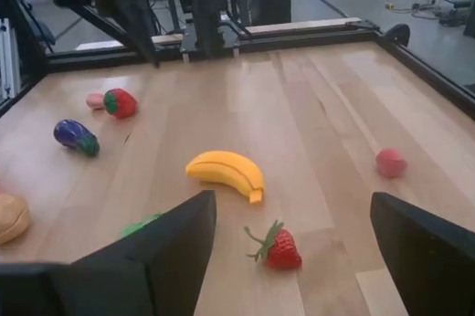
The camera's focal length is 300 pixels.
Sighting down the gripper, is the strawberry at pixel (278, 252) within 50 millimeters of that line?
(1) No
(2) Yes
(1) No
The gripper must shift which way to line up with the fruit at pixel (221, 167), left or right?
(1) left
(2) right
(1) left
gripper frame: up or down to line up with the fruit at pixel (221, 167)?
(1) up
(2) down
(2) down
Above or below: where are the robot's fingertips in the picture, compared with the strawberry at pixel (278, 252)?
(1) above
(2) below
(1) above
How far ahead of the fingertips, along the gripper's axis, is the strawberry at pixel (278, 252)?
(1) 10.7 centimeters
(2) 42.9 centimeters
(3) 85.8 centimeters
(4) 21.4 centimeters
(1) 10.7 centimeters
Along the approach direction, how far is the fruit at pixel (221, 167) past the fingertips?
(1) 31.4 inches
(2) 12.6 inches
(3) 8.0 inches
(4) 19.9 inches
(3) 8.0 inches
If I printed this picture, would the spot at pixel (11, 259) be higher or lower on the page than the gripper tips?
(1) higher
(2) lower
(2) lower
